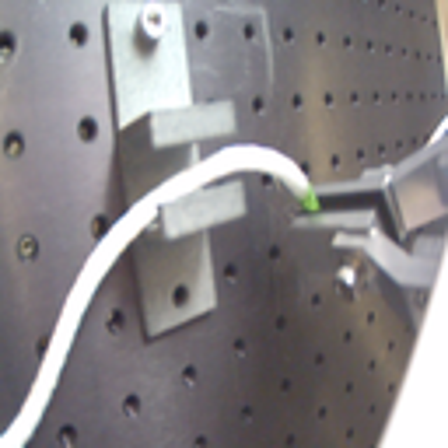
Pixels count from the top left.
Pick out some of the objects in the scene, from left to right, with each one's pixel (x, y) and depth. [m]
- silver metal screw: [152, 22], 0.121 m
- gray metal bracket: [162, 127], 0.098 m

